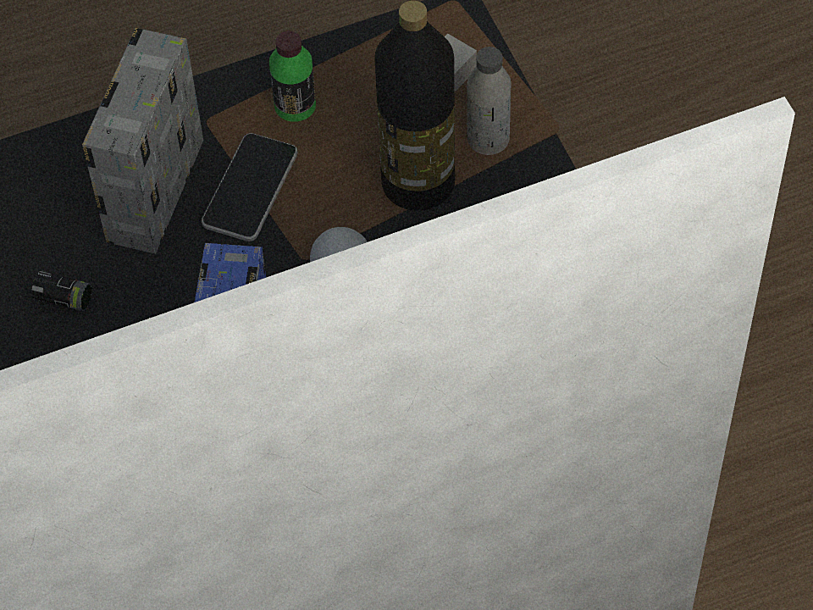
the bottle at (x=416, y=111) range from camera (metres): 2.44
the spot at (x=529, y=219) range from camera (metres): 1.92
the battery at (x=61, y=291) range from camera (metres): 2.51
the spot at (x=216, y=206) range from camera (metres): 2.60
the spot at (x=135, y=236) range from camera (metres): 2.56
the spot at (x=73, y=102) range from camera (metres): 3.81
